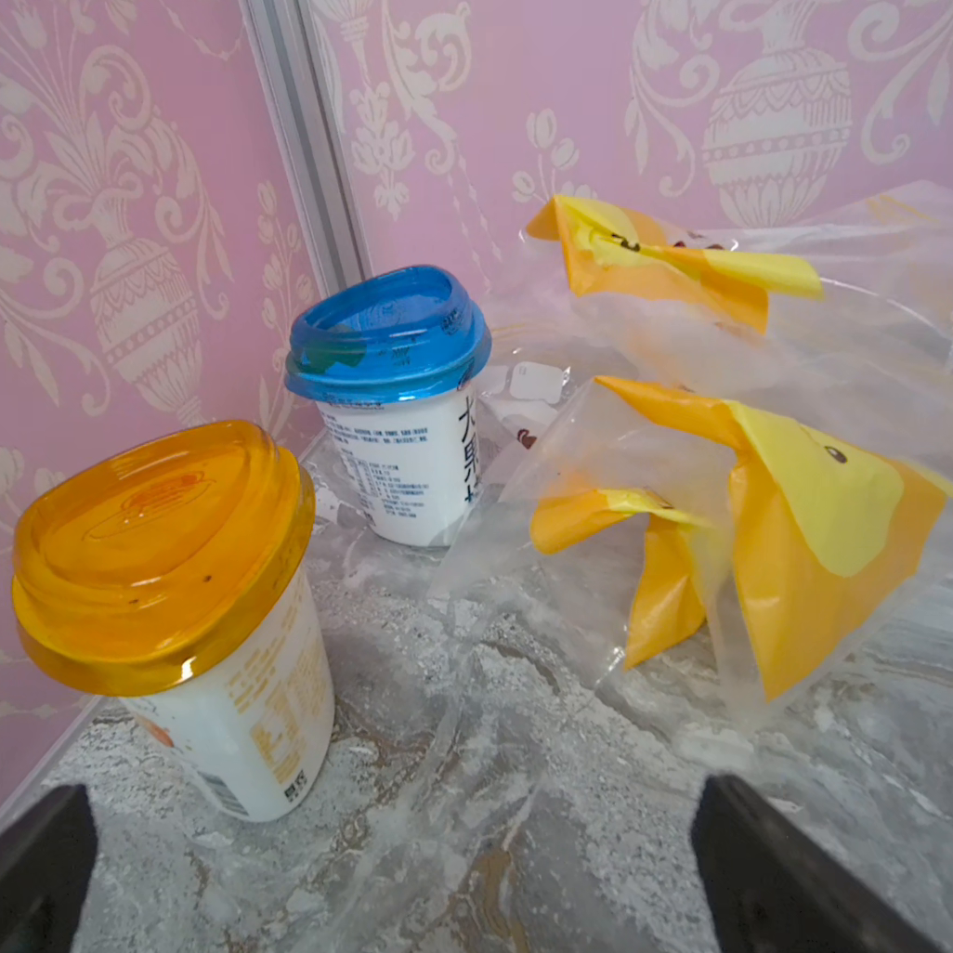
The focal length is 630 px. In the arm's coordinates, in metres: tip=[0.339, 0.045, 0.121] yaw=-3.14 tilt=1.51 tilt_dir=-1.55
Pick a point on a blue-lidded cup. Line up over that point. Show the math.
Blue-lidded cup: pixel (388, 354)
Where the gripper would land: below the picture
Offset right in the picture ~ -0.005 m
Offset up in the picture ~ 0.190 m
Picture right, in the arm's axes = (cos(yaw), sin(yaw)) = (cos(-3.14), sin(-3.14)) = (-1.000, -0.002)
Picture up, in the arm's axes = (-sin(yaw), cos(yaw)) = (0.002, -1.000)
Move = offset right * picture right + offset up * picture up = -0.005 * (-1.000, -0.002) + 0.190 * (0.002, -1.000) = (0.005, -0.190) m
Target = tip + move = (0.339, 0.045) + (0.005, -0.190) = (0.344, -0.145) m
Length of the move = sqrt(0.005**2 + (-0.190)**2) = 0.190 m
Already lined up (within 0.02 m)? 0.190 >= 0.02, so no
